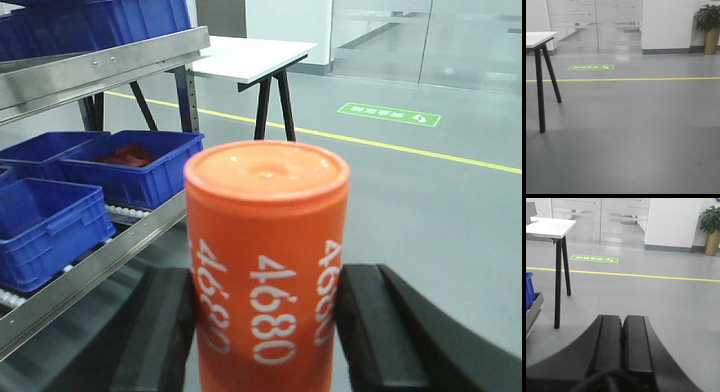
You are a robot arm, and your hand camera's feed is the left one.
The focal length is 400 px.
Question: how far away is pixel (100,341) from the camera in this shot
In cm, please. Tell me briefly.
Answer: Pixel (100,341) appears at a camera distance of 8.5cm.

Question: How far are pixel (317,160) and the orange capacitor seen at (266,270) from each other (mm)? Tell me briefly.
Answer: A straight line from pixel (317,160) to the orange capacitor seen at (266,270) would be 32mm long.

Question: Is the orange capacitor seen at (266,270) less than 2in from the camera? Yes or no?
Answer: No

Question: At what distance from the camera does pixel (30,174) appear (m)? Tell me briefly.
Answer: Pixel (30,174) lies at roughly 1.394m from the camera.

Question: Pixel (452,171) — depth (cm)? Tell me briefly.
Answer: Relative to the camera, pixel (452,171) sits at a depth of 234.5cm.

